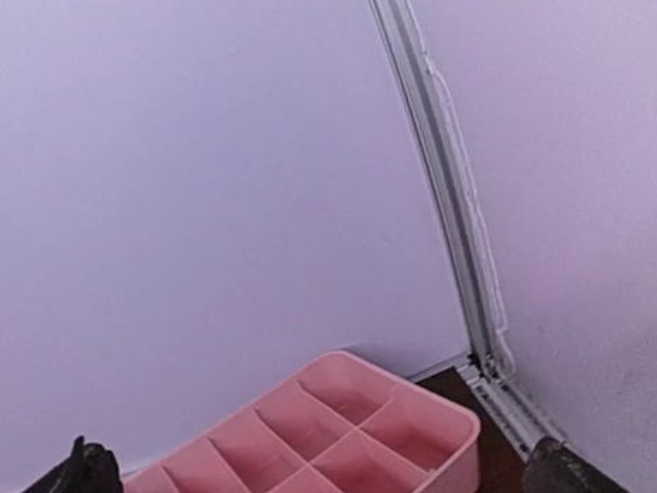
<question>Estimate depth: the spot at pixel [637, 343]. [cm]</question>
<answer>28.9 cm.</answer>
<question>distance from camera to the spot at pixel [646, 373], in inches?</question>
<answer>11.3 in.</answer>
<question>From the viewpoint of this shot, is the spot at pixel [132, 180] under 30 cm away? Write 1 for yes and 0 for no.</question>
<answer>0</answer>
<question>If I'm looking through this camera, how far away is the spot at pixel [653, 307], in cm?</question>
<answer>26.3 cm.</answer>
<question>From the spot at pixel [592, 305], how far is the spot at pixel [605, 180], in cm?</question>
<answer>11.0 cm.</answer>
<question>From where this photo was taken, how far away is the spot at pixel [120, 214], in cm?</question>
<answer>49.1 cm.</answer>
